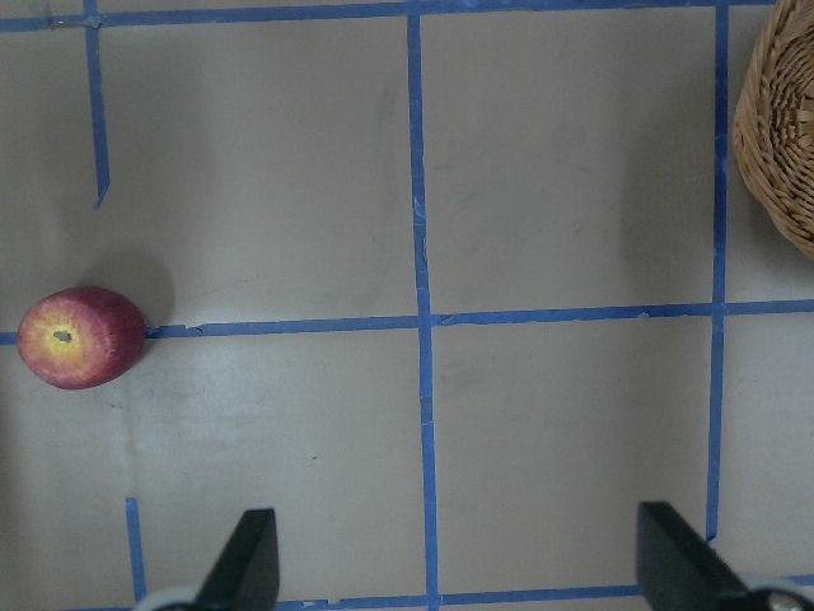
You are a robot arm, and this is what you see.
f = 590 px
Suppose the red apple is slid to the left in the camera's view while the gripper stays still. Relative to the gripper, is the red apple moving away from it or toward it?
away from it
Is 'go right' good advice for getting the gripper to the red apple, judging by the camera view?
no
